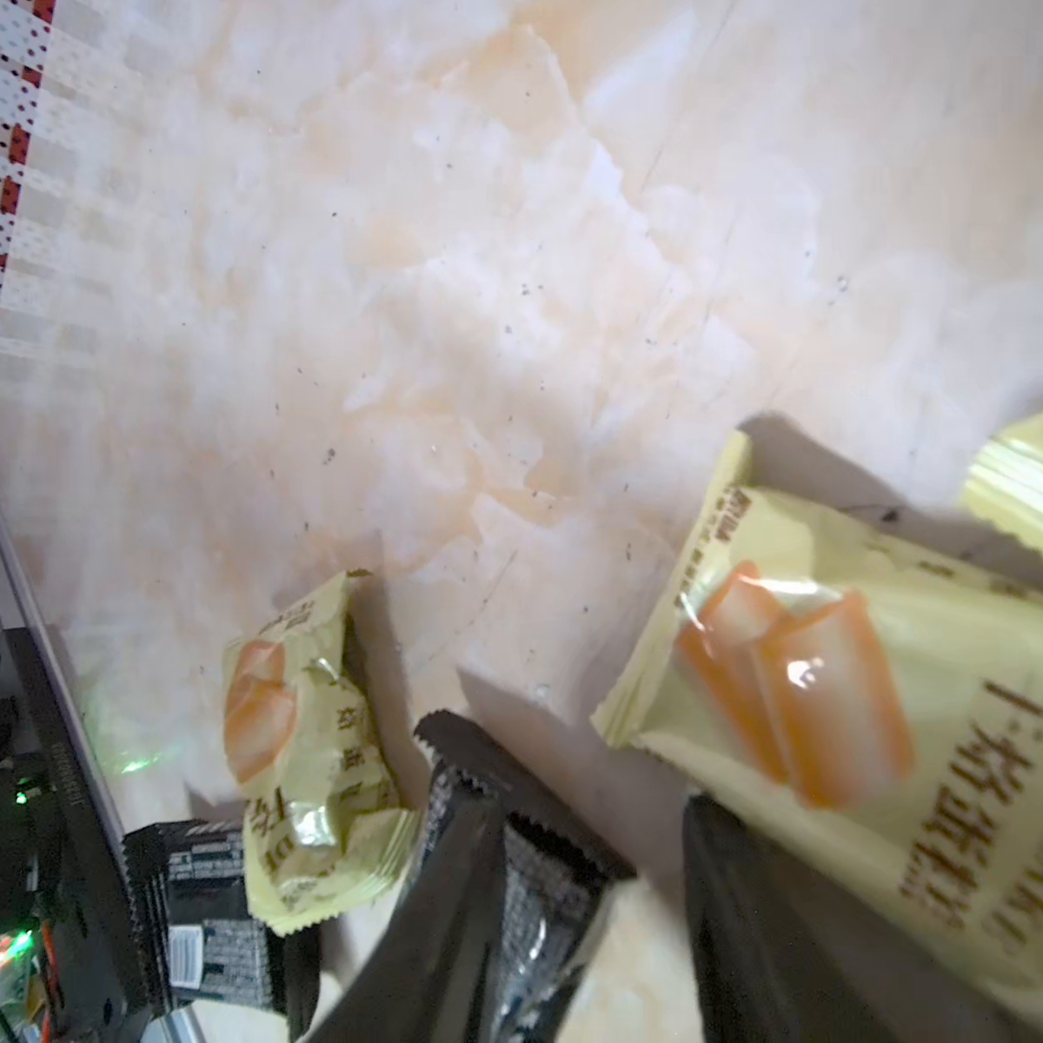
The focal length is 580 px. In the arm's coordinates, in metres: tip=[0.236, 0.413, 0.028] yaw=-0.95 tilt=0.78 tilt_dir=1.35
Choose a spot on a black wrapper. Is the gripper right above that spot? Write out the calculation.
Black wrapper: pixel (541, 885)
Going straight down, the gripper lands at: (640, 810)
Error right in the picture ≈ -0.013 m
Error up in the picture ≈ -0.011 m
Picture right, in the arm's axes = (cos(yaw), sin(yaw)) = (cos(-0.95), sin(-0.95)) = (0.582, -0.813)
Picture up, in the arm's axes = (-sin(yaw), cos(yaw)) = (0.813, 0.582)
Move = error right * picture right + error up * picture up = -0.013 * (0.582, -0.813) + (-0.011) * (0.813, 0.582) = (-0.017, 0.004) m
Goal = tip + move = (0.236, 0.413) + (-0.017, 0.004) = (0.219, 0.417) m
Length of the move = sqrt((-0.017)^2 + 0.004^2) = 0.017 m
Lined up (within 0.02 m)? 0.017 < 0.02, so yes
